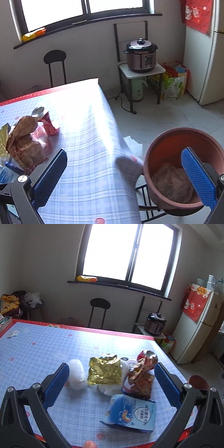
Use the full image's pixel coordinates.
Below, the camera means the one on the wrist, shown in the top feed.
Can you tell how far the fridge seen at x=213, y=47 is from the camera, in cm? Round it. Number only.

100

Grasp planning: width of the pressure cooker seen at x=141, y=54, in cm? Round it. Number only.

28

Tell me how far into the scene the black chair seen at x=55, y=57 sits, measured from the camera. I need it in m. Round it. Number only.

1.09

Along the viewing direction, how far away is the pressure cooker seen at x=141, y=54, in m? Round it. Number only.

1.11

